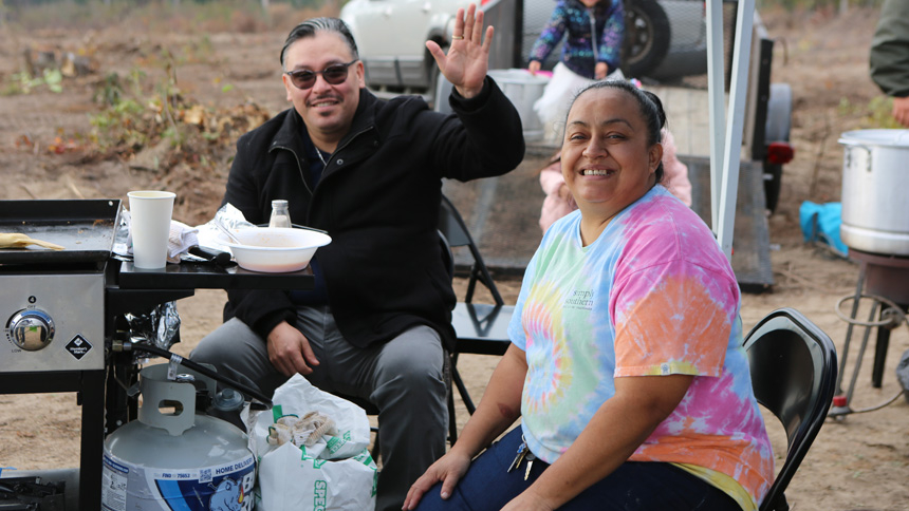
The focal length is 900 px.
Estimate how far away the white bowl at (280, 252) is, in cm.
210.4
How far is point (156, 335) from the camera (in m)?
2.297
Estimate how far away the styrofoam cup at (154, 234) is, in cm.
200.2
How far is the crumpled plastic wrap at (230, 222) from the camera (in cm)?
228.5
